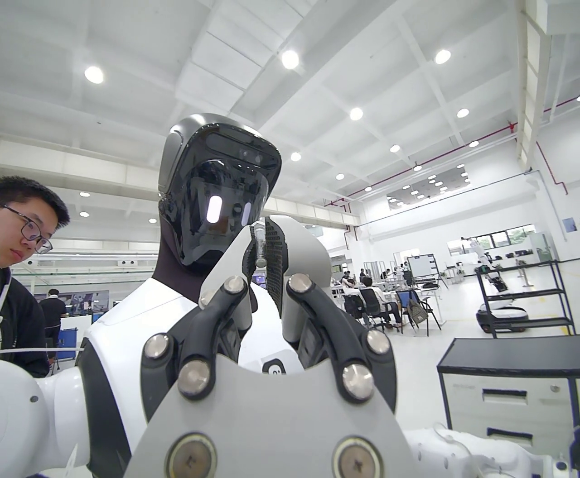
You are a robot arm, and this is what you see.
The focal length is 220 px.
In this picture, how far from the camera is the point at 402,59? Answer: About 3.27 meters.
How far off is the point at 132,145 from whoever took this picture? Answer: About 3.92 meters.
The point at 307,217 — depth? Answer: About 6.80 meters.
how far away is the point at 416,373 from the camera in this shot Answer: About 2.32 meters.
